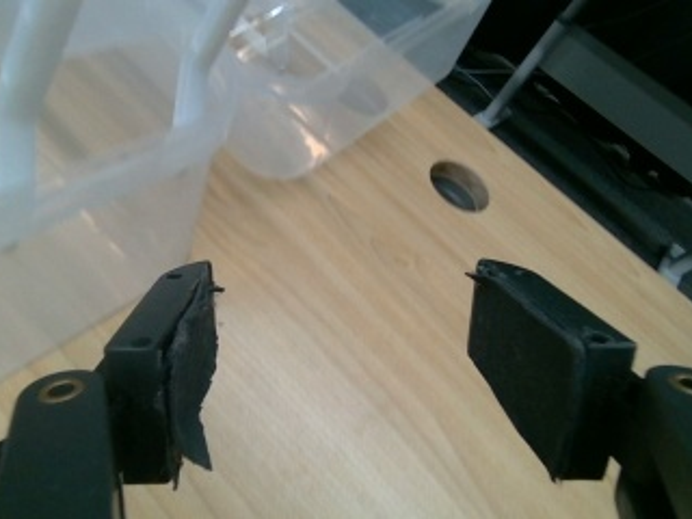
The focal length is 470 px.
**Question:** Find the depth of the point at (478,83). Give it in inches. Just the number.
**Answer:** 69.9

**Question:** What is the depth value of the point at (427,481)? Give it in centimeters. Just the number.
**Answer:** 22.3

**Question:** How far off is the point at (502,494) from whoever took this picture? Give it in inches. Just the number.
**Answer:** 9.2

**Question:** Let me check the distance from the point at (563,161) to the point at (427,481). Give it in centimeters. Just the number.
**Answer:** 170.7

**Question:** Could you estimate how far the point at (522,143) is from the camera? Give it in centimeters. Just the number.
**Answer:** 167.3

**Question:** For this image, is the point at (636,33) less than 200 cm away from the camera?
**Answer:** Yep.

